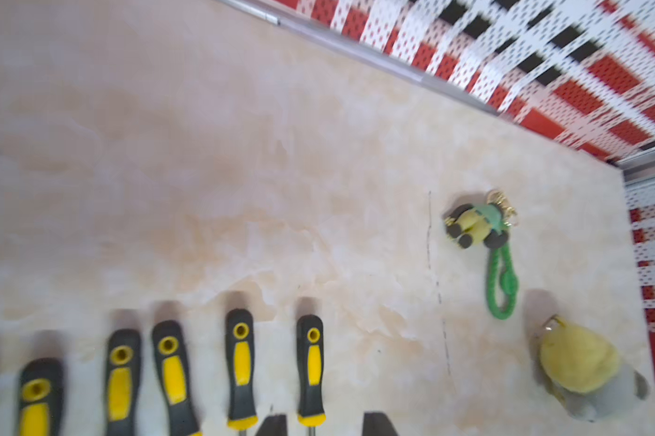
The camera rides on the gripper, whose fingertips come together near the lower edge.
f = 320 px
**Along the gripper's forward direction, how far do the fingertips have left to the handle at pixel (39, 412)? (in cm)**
3.1 cm

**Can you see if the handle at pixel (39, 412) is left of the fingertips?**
yes

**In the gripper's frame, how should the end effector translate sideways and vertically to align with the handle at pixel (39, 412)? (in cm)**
12.4 cm to the left, then 3.3 cm down

